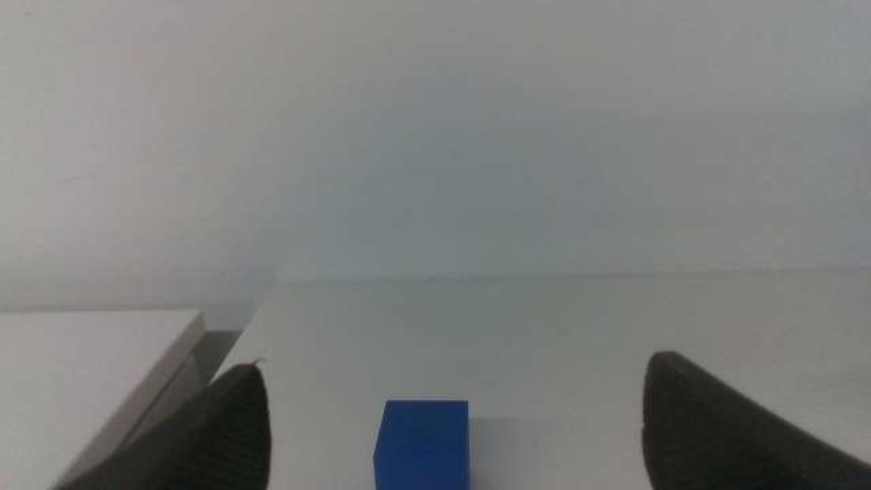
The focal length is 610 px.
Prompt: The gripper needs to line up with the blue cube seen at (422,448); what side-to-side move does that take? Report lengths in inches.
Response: 0.5 inches to the left

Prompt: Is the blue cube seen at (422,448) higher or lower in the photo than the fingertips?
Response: lower

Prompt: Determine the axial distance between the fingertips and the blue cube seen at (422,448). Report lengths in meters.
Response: around 0.178 meters

